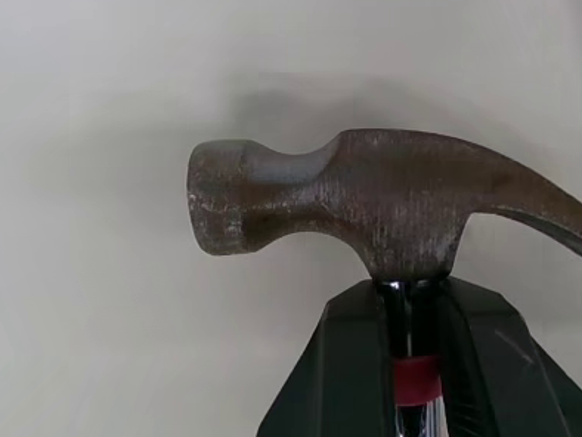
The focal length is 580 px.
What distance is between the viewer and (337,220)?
0.092m

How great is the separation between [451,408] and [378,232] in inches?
1.12

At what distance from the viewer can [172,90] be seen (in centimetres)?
11.9

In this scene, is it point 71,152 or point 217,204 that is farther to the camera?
point 71,152

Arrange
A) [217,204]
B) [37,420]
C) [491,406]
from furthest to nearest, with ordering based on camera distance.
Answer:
1. [37,420]
2. [217,204]
3. [491,406]

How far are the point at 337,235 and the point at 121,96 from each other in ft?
0.182

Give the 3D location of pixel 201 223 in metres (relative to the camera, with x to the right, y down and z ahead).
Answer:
(-0.014, 0.001, 0.097)

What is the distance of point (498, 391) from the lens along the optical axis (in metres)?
0.064

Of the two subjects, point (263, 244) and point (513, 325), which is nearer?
point (513, 325)

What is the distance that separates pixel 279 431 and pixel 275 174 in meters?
0.043

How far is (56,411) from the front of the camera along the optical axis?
116mm

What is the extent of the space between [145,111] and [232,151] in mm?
28

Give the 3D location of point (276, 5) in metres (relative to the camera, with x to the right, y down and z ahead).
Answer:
(-0.003, -0.043, 0.121)

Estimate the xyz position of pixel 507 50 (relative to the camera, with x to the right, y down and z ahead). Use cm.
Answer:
(4.5, -3.5, 11.6)

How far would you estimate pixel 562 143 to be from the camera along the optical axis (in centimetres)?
11.3

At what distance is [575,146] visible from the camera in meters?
0.113

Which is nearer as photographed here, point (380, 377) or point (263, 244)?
point (380, 377)

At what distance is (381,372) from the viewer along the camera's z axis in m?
0.068

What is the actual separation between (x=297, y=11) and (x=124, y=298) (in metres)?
0.067

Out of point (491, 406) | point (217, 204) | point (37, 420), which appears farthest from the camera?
point (37, 420)

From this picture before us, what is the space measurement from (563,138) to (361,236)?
53 mm

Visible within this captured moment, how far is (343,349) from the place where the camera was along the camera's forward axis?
0.240 feet

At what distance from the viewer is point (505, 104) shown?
115 millimetres
